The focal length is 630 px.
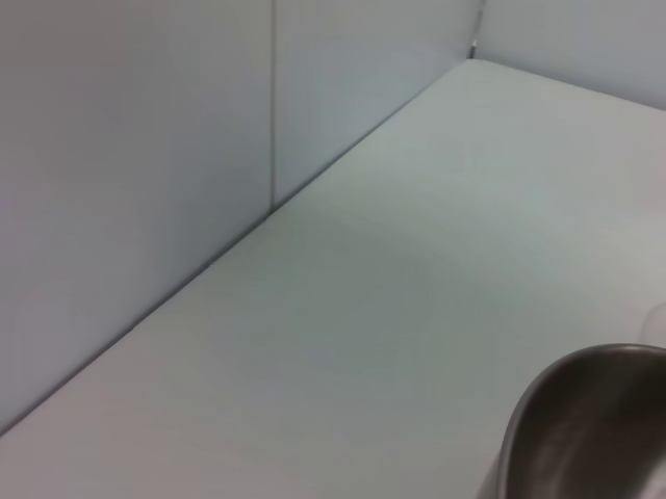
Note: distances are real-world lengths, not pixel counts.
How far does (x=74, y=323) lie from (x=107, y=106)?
129 mm

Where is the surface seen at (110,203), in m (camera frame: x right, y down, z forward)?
(-0.119, -0.027, 0.352)

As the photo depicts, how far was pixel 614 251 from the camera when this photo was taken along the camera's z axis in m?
0.494

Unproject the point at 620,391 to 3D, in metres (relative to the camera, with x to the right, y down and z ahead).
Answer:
(0.140, 0.066, 0.304)

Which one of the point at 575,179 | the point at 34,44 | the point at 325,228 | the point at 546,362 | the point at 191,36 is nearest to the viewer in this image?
the point at 34,44

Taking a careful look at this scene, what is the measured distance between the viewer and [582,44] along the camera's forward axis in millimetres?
706

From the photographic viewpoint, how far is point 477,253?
0.485 m

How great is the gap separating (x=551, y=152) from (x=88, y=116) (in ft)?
1.432

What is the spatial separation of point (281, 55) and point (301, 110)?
6.0 centimetres

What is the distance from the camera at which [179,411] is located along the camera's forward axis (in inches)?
14.46

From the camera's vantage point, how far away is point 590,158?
0.596 metres

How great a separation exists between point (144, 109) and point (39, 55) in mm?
73

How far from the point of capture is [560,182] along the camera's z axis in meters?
0.563

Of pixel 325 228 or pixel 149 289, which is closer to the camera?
pixel 149 289

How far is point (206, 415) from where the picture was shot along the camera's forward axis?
366 millimetres

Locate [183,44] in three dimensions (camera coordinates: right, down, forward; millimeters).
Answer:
(-78, -114, 350)

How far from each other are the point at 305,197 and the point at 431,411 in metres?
0.222

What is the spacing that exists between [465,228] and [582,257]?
0.089m

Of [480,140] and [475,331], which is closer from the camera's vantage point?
[475,331]

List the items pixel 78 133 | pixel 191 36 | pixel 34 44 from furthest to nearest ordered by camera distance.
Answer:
pixel 191 36 > pixel 78 133 > pixel 34 44

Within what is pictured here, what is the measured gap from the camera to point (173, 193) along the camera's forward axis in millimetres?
397

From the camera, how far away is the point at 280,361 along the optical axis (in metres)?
0.398
